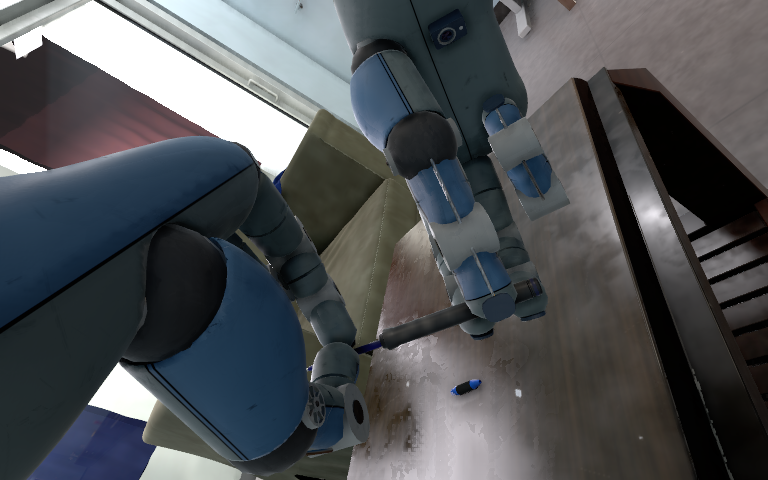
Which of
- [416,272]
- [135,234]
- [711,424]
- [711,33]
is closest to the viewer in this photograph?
[135,234]

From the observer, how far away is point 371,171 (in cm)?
136.9

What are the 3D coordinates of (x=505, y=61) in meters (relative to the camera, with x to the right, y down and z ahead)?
(0.081, -0.119, 0.269)

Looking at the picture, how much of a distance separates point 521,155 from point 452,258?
7.9 cm

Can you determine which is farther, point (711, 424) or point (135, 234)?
point (711, 424)

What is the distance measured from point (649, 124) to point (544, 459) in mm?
435

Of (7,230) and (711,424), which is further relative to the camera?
(711,424)

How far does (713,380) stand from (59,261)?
1.061ft

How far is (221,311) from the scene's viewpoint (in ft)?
0.361

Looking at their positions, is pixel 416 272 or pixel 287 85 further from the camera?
pixel 287 85

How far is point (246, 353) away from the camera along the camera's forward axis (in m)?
0.117

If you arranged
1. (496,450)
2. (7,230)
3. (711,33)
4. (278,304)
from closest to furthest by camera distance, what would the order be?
1. (7,230)
2. (278,304)
3. (496,450)
4. (711,33)

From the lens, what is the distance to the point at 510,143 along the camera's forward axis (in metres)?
0.235

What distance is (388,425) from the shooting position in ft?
1.685

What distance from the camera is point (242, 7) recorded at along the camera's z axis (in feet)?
8.509

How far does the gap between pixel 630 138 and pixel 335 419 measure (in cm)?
39.6

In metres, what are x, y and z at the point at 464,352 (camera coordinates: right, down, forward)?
(0.089, 0.124, 0.447)

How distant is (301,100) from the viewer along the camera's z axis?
99.19 inches

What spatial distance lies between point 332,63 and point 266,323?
9.621 ft

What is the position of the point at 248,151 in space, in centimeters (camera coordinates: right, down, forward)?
(-6.4, -4.2, 19.2)

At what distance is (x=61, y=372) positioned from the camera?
73mm

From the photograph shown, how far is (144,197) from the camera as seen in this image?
0.107m

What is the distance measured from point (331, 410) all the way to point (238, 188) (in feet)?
0.345
